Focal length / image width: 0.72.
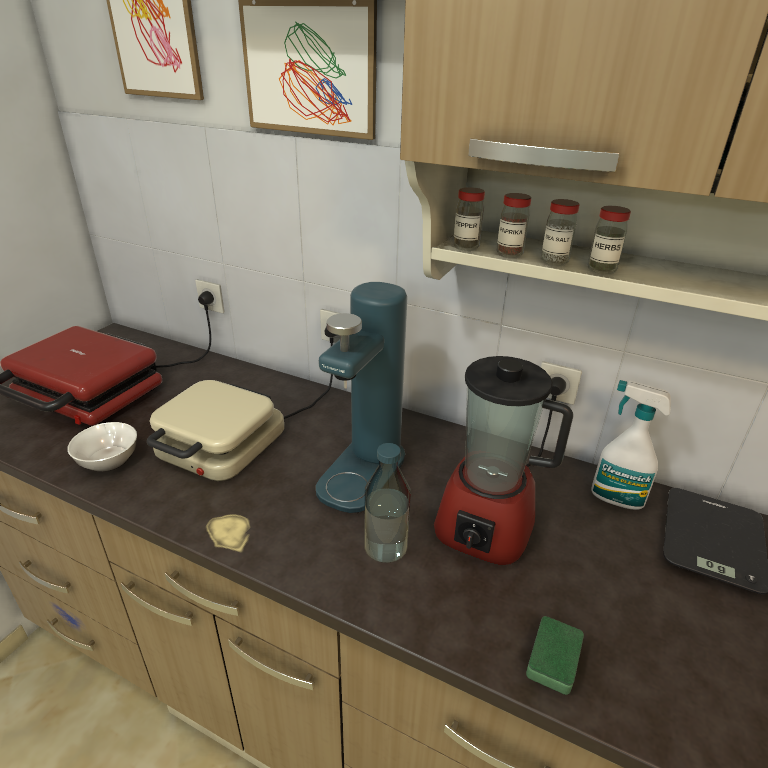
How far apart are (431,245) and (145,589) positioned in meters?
0.96

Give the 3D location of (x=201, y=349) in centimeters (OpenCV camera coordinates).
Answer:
(-54.0, -10.2, 166.0)

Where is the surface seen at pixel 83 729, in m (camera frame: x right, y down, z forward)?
(-0.849, 0.976, 1.586)

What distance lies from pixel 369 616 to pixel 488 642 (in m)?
0.19

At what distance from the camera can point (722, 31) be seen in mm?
598

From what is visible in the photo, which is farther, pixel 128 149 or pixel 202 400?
pixel 128 149

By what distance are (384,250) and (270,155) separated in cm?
33.5

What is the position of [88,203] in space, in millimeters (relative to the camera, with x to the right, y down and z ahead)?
(-839, -513, 1594)

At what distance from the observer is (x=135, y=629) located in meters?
1.39

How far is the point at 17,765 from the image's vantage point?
1.50 m

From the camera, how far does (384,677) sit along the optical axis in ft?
3.17

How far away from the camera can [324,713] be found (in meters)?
1.14

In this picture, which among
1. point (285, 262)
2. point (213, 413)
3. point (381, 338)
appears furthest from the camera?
point (285, 262)

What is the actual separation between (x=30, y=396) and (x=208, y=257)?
0.54 m

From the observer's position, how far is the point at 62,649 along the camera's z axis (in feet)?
5.86

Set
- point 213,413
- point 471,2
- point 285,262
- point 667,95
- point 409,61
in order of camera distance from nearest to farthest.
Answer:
point 667,95
point 471,2
point 409,61
point 213,413
point 285,262

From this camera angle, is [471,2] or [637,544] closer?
[471,2]

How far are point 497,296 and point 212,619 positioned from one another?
2.937 ft

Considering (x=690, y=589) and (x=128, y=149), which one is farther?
(x=128, y=149)

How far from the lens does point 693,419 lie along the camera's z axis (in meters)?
1.11

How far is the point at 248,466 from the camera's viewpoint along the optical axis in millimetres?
1222

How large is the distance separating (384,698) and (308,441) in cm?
55.1

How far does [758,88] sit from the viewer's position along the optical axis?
1.989 feet
